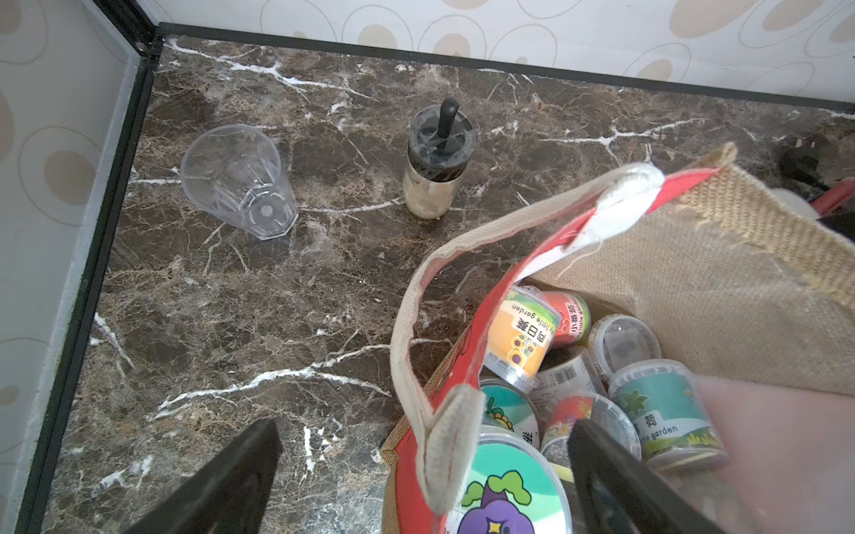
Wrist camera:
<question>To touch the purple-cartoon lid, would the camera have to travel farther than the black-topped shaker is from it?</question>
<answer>No.</answer>
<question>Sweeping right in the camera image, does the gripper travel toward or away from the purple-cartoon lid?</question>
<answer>Toward.</answer>
